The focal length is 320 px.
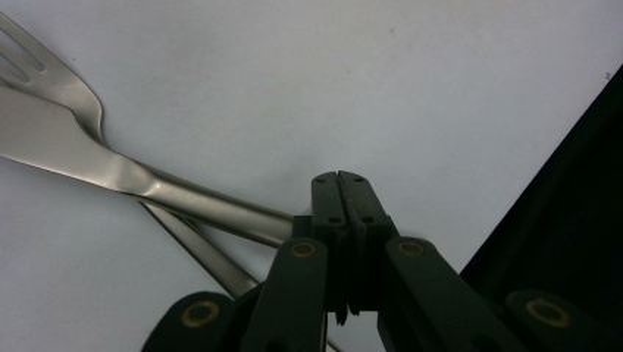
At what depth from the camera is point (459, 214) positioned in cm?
13.1

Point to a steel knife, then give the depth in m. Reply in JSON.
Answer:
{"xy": [66, 150], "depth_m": 0.100}

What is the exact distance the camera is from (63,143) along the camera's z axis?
0.10m

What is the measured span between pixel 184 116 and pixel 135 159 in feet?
0.07

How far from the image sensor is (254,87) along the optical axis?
0.12 metres

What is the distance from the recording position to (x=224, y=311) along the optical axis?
54mm

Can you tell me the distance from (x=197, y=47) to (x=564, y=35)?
0.16 meters

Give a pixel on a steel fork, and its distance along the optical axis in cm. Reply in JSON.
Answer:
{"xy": [63, 84], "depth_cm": 10.8}

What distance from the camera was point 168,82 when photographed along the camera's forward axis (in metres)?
0.11

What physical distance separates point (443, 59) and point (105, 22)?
13.0cm

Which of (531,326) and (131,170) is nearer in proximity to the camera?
(531,326)

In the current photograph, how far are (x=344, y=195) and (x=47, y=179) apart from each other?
99mm

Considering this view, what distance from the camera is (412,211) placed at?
0.13 m

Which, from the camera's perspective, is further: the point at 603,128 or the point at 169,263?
the point at 603,128

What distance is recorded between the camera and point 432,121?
131mm

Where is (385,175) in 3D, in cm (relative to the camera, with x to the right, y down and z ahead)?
(2.9, -0.1, 12.7)

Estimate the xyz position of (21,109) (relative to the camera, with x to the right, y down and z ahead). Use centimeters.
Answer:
(-8.8, -2.1, 9.7)

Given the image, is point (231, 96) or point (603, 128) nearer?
point (231, 96)

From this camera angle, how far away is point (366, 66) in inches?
5.00
